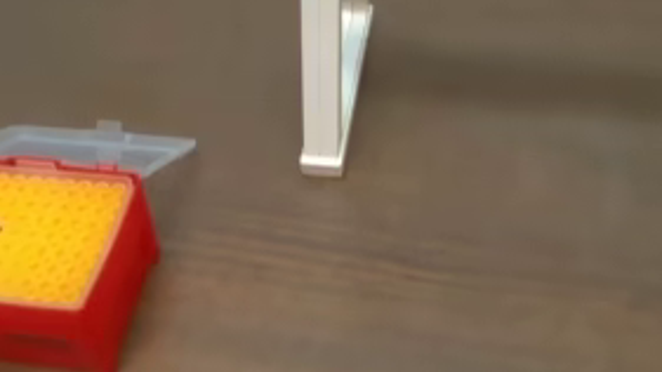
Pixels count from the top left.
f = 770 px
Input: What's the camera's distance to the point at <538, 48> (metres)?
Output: 0.545m
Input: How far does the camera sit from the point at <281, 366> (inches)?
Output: 15.2in
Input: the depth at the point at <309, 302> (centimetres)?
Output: 40.9cm
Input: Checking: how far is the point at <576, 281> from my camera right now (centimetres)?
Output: 41.2cm
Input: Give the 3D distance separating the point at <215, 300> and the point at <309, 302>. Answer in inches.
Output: 2.0in
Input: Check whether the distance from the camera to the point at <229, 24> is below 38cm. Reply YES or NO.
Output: NO
